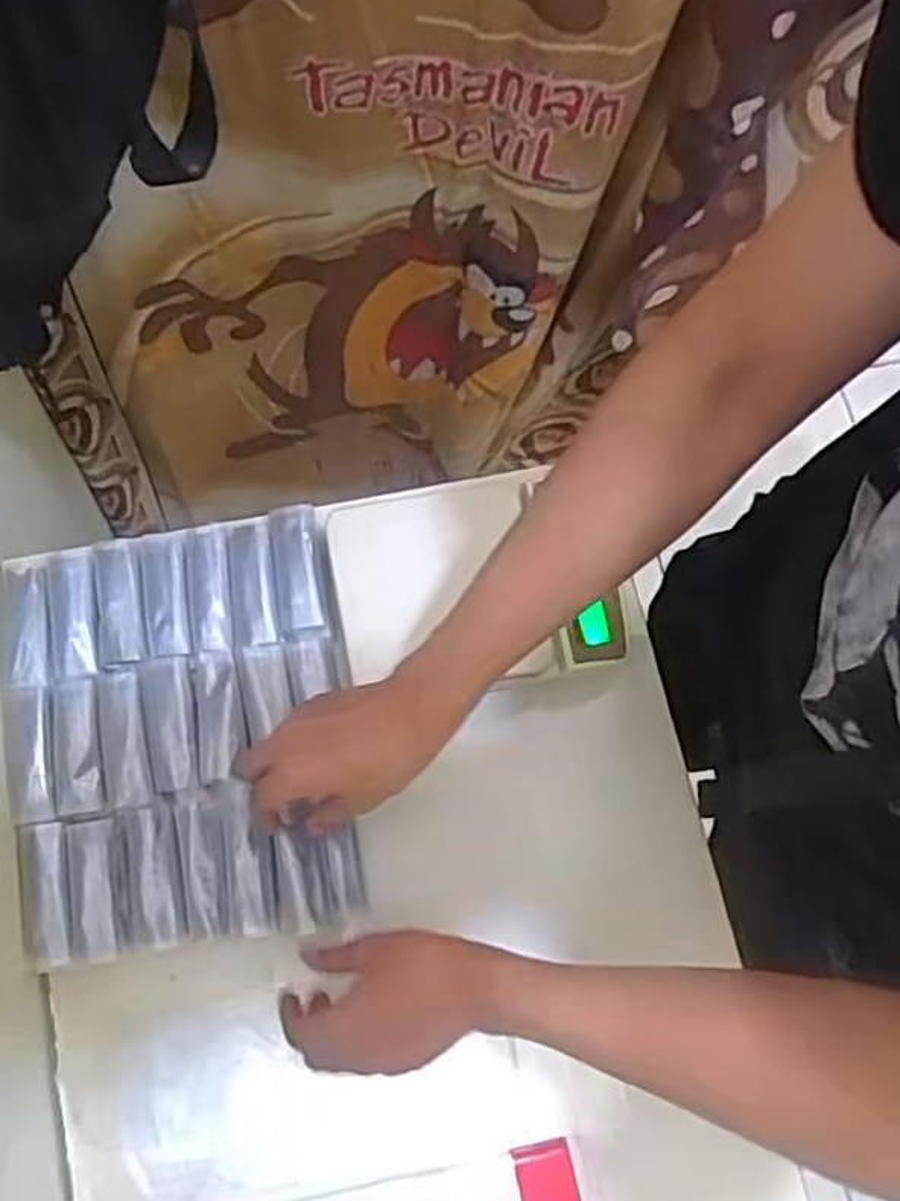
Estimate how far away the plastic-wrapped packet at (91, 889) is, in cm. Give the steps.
Edge pixels: (86, 820), (95, 961)
Actual size ≈ 9.9 cm
Size in pixels = √((95 - 86)² + (961 - 820)²) = 141 px
Focal length ≈ 890 px
Depth = focal length × actual size / size in pixels = 890 × 9.9 / 141 = 62.5 cm
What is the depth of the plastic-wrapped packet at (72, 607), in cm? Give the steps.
Edge pixels: (68, 551), (75, 679)
Actual size ≈ 9.7 cm
Size in pixels = √((75 - 68)² + (679 - 551)²) = 128 px
Depth = focal length × actual size / size in pixels = 890 × 9.7 / 128 = 67.4 cm
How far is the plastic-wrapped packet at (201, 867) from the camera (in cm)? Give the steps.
Edge pixels: (195, 794), (211, 941)
Actual size ≈ 10.5 cm
Size in pixels = √((211 - 195)² + (941 - 794)²) = 148 px
Depth = focal length × actual size / size in pixels = 890 × 10.5 / 148 = 63.1 cm
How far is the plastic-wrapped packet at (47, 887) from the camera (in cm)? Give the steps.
Edge pixels: (38, 825), (47, 971)
Actual size ≈ 10.3 cm
Size in pixels = √((47 - 38)² + (971 - 825)²) = 146 px
Depth = focal length × actual size / size in pixels = 890 × 10.3 / 146 = 62.8 cm
